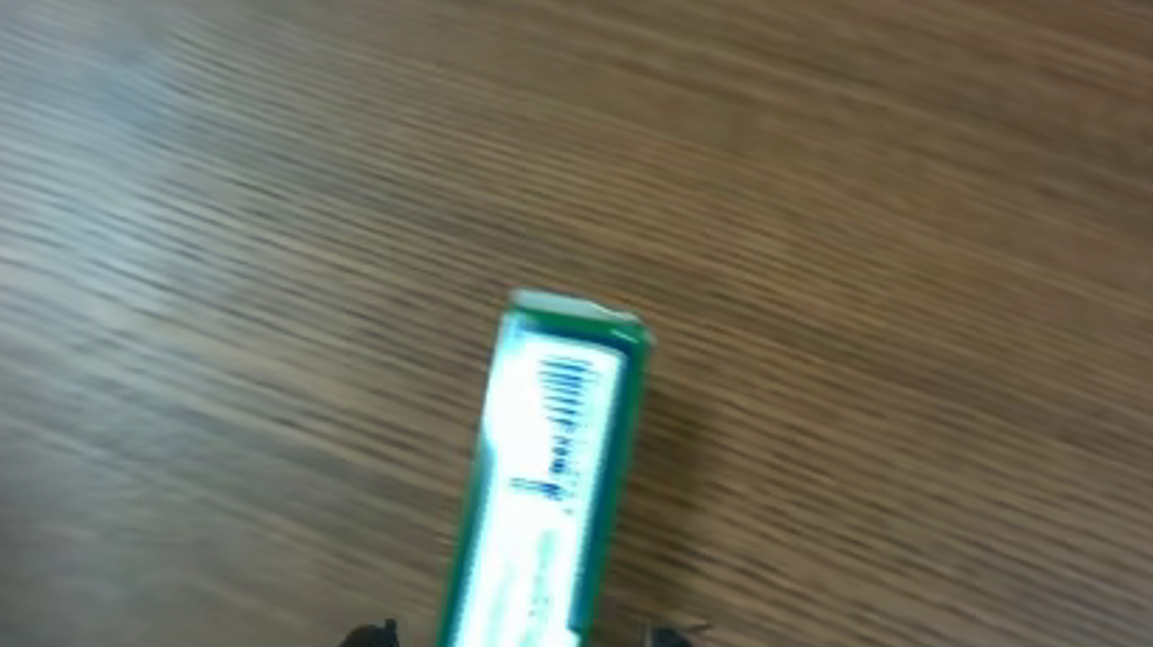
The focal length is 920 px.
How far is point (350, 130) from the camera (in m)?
0.199
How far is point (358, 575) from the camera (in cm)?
17.8
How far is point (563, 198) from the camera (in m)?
0.194
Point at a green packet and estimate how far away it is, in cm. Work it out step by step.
Location: (572, 347)
Endpoints: (453, 563), (596, 592)
Span in pixels = √((596 - 453)² + (592 - 563)²) = 146 px
Real span ≈ 2.2 cm
Distance = focal length · real span / span in pixels = 920 · 2.2 / 146 = 13.9 cm
